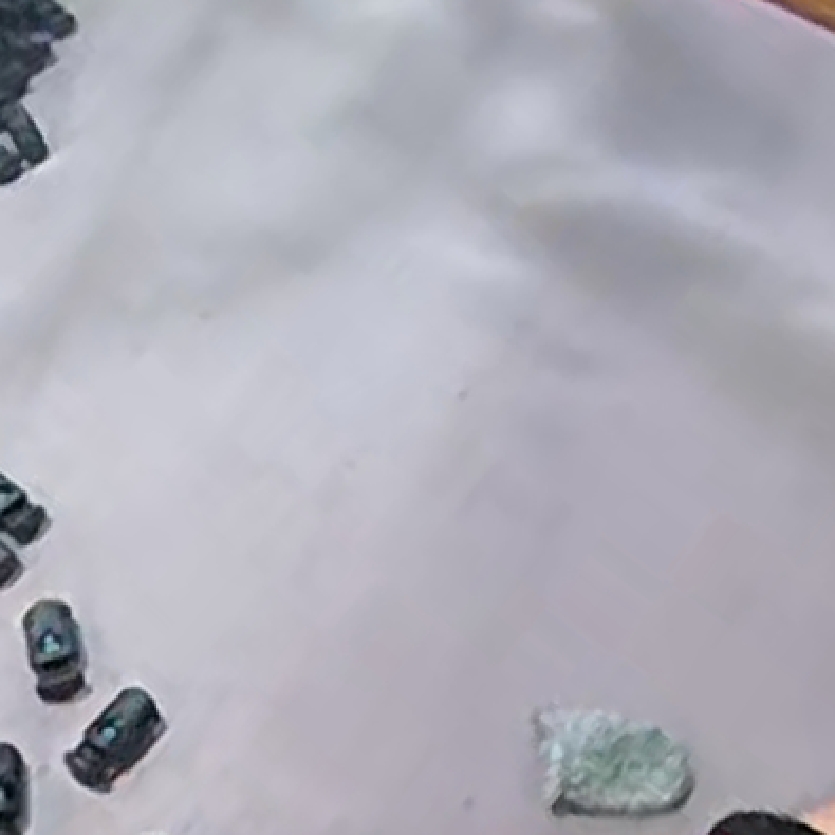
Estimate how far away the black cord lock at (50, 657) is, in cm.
44.3
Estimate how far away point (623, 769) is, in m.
0.42
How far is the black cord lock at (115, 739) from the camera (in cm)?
42.4
